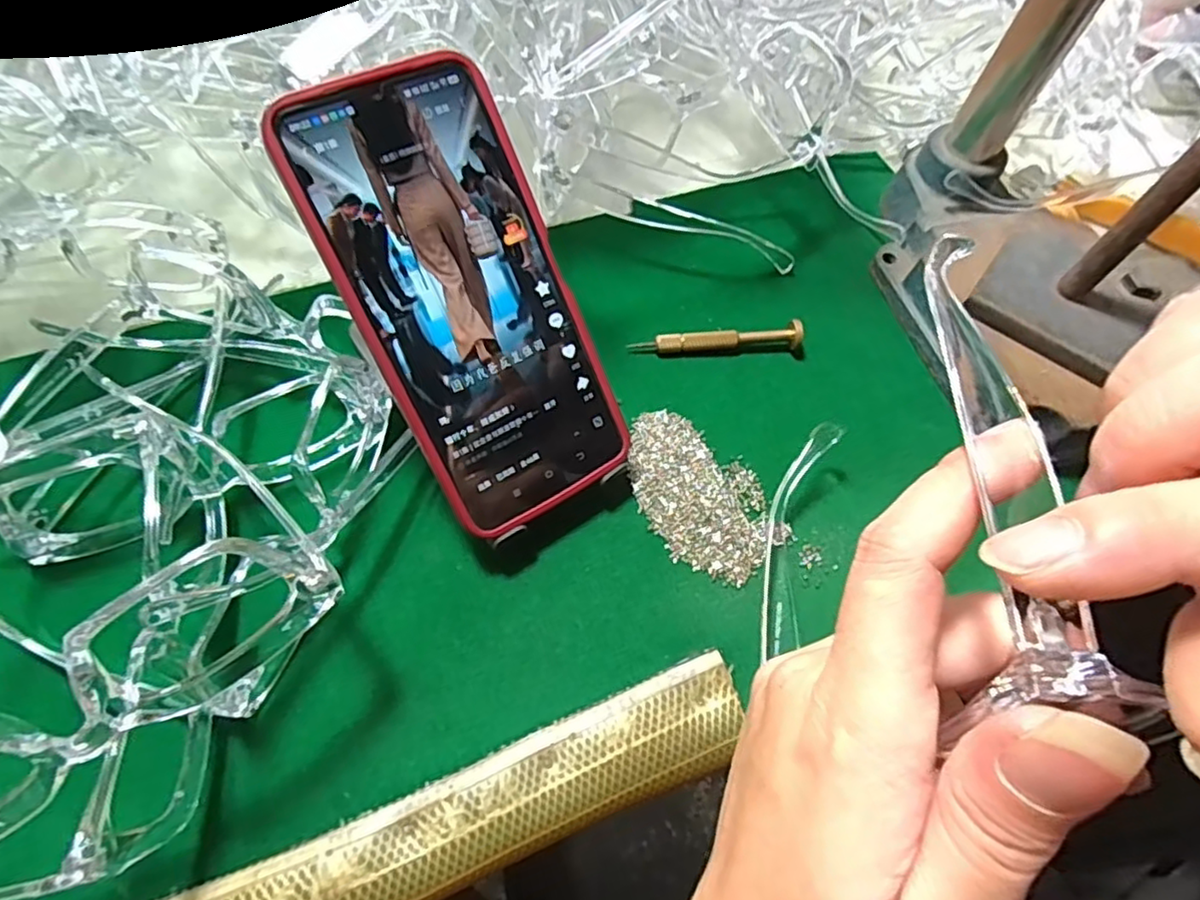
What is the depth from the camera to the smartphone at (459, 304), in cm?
24.6
